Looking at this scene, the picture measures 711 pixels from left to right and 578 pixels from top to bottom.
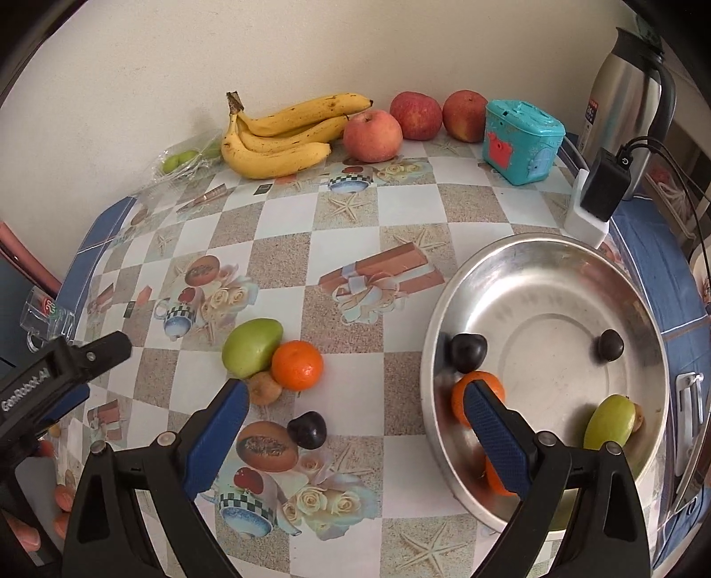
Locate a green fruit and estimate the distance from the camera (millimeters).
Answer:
(251, 347), 183 millimeters

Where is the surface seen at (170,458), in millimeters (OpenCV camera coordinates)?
(-53, 44, 56)

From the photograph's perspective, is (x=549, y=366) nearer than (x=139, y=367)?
Yes

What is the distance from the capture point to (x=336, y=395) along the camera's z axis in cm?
19.1

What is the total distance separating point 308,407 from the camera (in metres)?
0.189

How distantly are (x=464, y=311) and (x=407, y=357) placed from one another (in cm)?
5.4

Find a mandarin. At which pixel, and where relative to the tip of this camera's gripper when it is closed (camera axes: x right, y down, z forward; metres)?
[297, 366], offset (-0.039, 0.003, 0.046)

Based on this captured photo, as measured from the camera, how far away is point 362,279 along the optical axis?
22.9 centimetres

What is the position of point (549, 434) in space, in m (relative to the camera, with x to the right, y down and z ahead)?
(0.064, 0.042, 0.064)

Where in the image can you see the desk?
(400, 249)

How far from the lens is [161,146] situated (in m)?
0.384

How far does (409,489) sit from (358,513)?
3.9 cm

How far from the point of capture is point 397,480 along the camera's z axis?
155 mm

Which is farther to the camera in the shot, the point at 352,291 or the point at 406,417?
the point at 352,291

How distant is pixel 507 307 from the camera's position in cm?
19.6

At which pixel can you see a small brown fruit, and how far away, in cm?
(265,388), 18.0 cm

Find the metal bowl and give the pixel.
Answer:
[658, 338]

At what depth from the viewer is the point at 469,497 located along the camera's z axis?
11.6 cm

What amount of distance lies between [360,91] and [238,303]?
14.32 inches

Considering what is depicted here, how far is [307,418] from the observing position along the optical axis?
167 mm

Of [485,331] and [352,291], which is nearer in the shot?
[485,331]

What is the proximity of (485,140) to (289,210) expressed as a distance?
251mm
